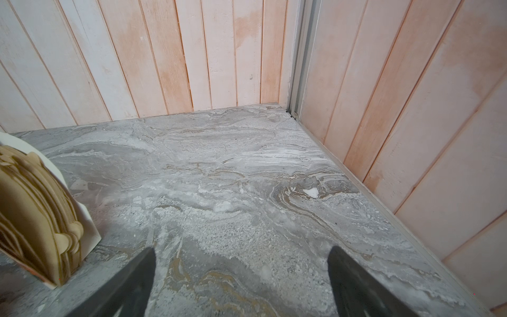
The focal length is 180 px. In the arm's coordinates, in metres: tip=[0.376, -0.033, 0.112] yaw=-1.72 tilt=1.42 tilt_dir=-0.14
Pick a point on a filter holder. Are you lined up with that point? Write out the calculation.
Filter holder: pixel (85, 224)
Spot straight below the gripper: below the picture
Gap right in the picture: about -0.169 m
Gap up in the picture: about 0.069 m
Picture right, in the arm's axes = (cos(yaw), sin(yaw)) = (cos(-1.72), sin(-1.72)) = (-0.149, -0.989)
Picture up, in the arm's axes = (-sin(yaw), cos(yaw)) = (0.989, -0.149)
Move = gap right * picture right + gap up * picture up = -0.169 * (-0.149, -0.989) + 0.069 * (0.989, -0.149) = (0.093, 0.157) m
New position = tip + move = (0.376, -0.033) + (0.093, 0.157) = (0.469, 0.124) m
Distance to move = sqrt(0.093^2 + 0.157^2) = 0.182 m
Lined up (within 0.02 m)? 0.182 >= 0.02, so no
